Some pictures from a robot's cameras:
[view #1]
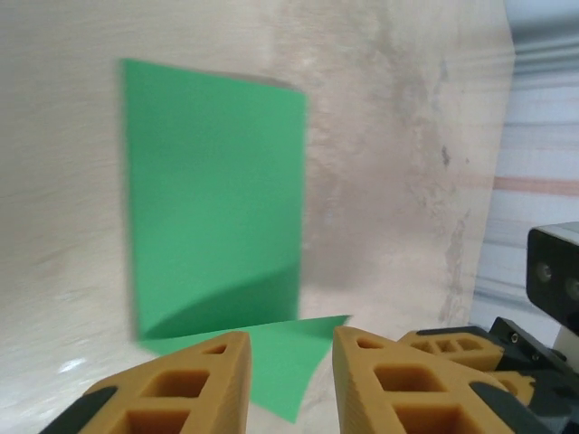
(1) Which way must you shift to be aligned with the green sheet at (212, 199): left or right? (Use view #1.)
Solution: left
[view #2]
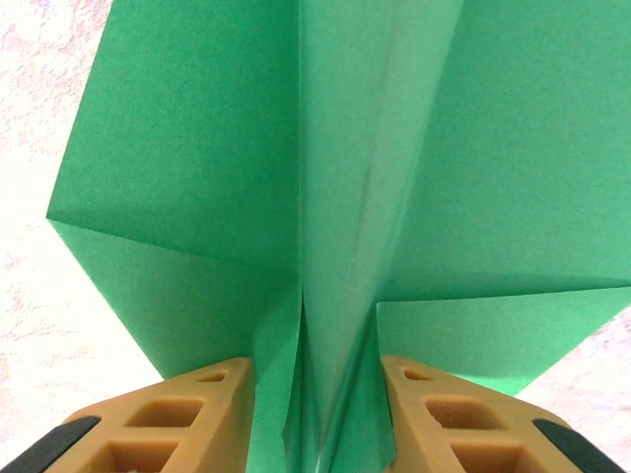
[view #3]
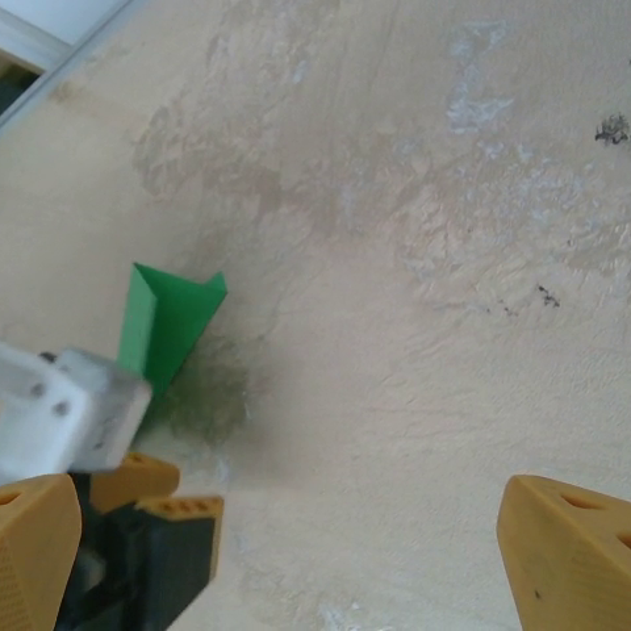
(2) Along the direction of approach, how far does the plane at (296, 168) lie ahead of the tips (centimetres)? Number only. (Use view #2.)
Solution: 2.2
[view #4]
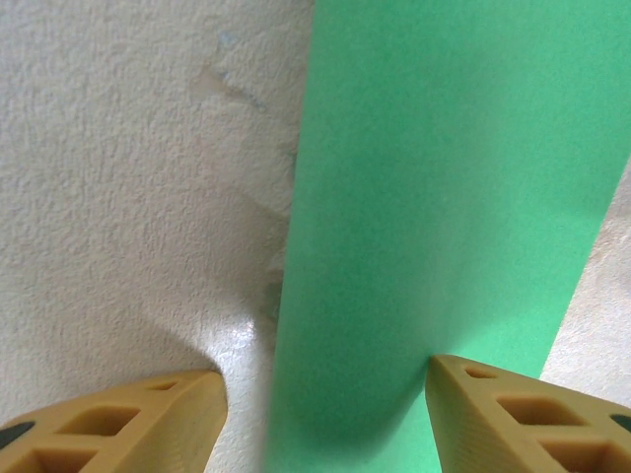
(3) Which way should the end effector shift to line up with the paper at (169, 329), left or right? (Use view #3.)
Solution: left
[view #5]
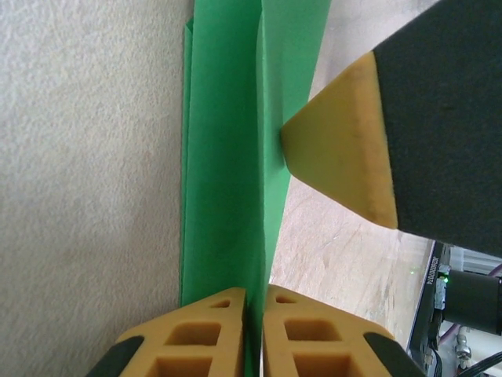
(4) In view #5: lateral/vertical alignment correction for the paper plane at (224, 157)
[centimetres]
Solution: 0.7 left, 4.1 up
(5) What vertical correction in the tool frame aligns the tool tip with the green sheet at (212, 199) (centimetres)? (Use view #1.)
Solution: 1.2 up
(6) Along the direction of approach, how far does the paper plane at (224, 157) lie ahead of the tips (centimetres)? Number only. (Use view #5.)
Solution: 1.2
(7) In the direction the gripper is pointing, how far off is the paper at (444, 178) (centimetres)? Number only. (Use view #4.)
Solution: 0.9
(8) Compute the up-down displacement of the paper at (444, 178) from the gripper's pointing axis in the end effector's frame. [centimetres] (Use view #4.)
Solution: 4.7 up
